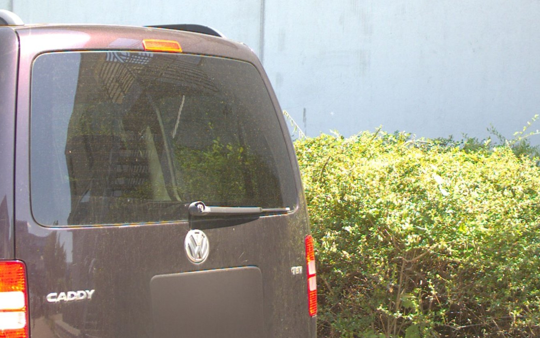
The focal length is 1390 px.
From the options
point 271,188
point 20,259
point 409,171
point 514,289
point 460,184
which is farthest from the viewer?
point 409,171

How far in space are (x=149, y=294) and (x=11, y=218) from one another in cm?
55

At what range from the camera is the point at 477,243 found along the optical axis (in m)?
5.73

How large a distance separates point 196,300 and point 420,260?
149 centimetres

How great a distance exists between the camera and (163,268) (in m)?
4.62

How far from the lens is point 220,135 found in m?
4.75

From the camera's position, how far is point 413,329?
587 cm

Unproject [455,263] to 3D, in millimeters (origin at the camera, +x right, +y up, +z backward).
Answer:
(769, -389, -5808)

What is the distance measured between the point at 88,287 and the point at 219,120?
0.88m

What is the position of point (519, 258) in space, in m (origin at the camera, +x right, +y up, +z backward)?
(1.00, -0.35, -5.61)

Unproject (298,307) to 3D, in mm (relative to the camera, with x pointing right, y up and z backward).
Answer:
(103, -493, -4997)

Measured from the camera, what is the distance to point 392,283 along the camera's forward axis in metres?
5.89

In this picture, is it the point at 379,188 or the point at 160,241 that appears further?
the point at 379,188

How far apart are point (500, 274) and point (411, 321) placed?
0.53 metres

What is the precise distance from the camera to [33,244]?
4.25 m

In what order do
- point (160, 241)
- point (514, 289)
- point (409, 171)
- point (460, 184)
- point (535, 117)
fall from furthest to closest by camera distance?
point (535, 117), point (409, 171), point (460, 184), point (514, 289), point (160, 241)

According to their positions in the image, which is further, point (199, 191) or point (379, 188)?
point (379, 188)

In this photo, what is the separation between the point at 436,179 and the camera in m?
6.19

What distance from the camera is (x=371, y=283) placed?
594cm

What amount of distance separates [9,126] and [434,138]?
16.2 ft

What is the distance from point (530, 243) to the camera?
5.67 meters

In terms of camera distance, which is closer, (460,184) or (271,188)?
(271,188)

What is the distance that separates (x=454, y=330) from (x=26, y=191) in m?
2.98
